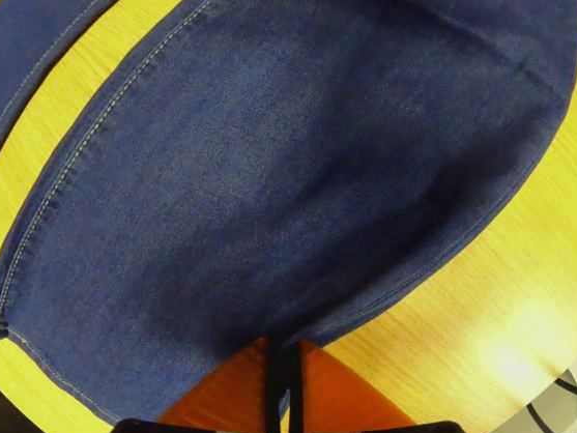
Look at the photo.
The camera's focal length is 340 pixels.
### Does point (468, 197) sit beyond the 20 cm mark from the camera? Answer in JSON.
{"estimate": false}

